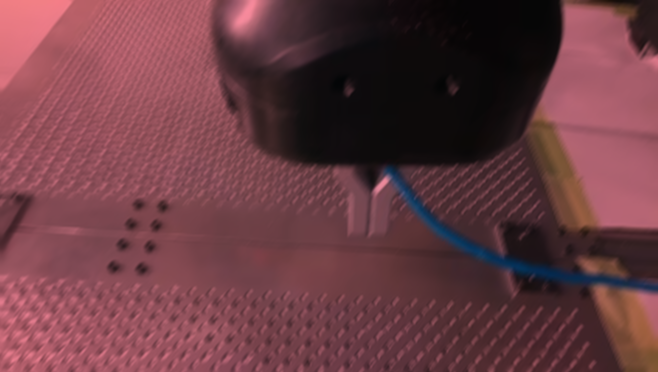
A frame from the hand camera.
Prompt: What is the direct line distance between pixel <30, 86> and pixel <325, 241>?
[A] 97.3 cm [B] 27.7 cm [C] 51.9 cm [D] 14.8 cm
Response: C

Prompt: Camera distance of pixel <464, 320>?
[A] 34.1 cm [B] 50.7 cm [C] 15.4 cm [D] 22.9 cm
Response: B

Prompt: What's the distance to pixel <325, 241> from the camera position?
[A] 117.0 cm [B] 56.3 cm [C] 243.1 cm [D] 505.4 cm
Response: B

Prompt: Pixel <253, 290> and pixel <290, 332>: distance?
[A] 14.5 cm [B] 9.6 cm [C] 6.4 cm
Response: C

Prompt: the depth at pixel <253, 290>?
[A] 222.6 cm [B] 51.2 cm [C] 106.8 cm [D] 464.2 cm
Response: B

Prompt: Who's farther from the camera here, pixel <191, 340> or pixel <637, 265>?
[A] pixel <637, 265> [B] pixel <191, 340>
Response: A

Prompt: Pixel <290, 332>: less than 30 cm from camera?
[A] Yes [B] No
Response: B

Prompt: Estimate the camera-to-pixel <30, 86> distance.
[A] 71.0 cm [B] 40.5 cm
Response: A

